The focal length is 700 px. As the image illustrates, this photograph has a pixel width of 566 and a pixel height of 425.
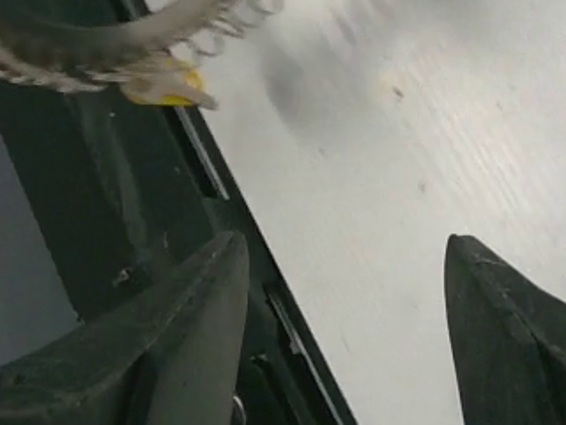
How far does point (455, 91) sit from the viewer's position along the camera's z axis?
30.8 centimetres

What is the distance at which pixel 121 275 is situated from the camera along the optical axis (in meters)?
0.44

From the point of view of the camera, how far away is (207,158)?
1.309ft

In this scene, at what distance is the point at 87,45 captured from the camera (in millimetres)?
262

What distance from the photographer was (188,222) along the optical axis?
0.41m

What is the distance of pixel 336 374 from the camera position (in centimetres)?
35.8

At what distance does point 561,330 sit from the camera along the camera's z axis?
88 millimetres

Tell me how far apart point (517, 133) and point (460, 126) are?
0.03 metres

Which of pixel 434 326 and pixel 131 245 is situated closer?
pixel 434 326

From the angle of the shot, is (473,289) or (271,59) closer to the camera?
(473,289)

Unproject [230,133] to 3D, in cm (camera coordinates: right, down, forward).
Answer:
(-2.8, -4.4, 38.6)

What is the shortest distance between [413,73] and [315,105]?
5.6 centimetres

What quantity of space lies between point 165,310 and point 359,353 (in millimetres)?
260

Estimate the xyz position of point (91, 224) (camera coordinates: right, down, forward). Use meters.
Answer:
(-0.120, 0.006, 0.457)

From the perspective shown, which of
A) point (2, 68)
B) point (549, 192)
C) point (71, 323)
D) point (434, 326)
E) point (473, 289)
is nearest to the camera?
point (473, 289)

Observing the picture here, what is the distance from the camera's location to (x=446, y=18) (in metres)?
0.31

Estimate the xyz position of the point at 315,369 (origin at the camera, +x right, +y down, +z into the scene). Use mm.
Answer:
(18, 81, 368)

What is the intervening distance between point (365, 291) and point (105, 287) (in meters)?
0.19

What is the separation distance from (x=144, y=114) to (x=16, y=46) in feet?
0.60

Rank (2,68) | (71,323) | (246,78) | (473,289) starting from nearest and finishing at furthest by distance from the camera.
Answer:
(473,289), (2,68), (246,78), (71,323)

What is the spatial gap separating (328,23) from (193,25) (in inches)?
3.39

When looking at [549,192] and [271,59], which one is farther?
[271,59]

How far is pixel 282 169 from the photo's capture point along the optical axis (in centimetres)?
36.8
